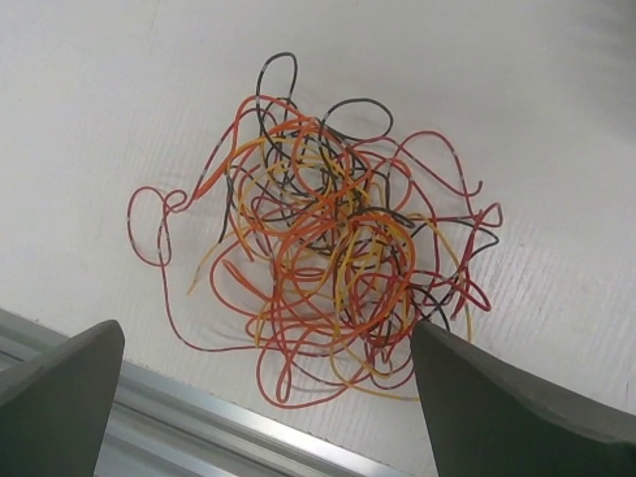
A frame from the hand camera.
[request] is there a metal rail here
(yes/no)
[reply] Yes
